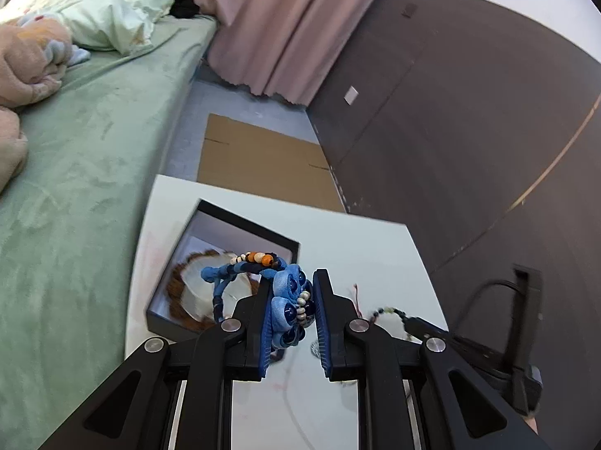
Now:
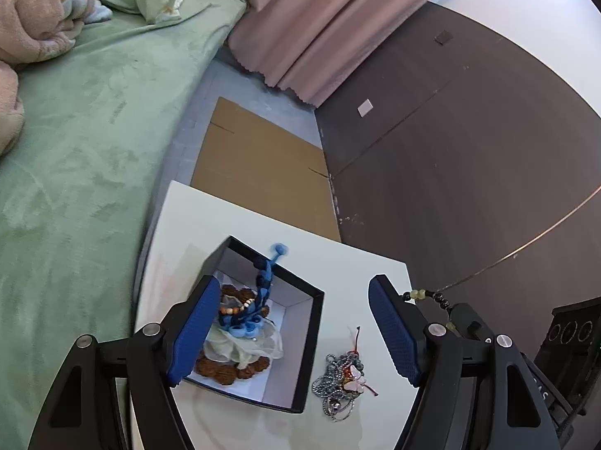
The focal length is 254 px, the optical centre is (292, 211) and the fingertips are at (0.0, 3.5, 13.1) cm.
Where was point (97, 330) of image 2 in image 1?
[96, 300]
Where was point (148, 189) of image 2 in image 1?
[138, 184]
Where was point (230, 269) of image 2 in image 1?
[210, 235]
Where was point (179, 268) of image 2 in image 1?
[166, 242]
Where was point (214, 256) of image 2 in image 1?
[188, 221]
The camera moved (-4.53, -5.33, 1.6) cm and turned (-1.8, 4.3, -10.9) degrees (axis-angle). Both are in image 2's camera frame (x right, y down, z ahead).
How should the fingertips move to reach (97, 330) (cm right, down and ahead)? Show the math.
In image 1: (96, 300)
Lens distortion: too large to triangulate
Estimated depth ≈ 13.6 cm
Right of the camera ≈ -15.2 cm
Down from the camera ≈ 9.2 cm
From the fingertips = (right, down, depth) − fingertips = (-15.2, 9.2, 13.6) − (0.0, 3.5, 13.1) = (-15.2, 5.7, 0.5) cm
Would closing now pinch that exact spot? no
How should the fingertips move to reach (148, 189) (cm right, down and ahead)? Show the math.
In image 1: (138, 184)
Lens distortion: too large to triangulate
Estimated depth ≈ 23.7 cm
Right of the camera ≈ -15.3 cm
Down from the camera ≈ -2.4 cm
From the fingertips = (right, down, depth) − fingertips = (-15.3, -2.4, 23.7) − (0.0, 3.5, 13.1) = (-15.3, -5.9, 10.6) cm
Would closing now pinch that exact spot? no
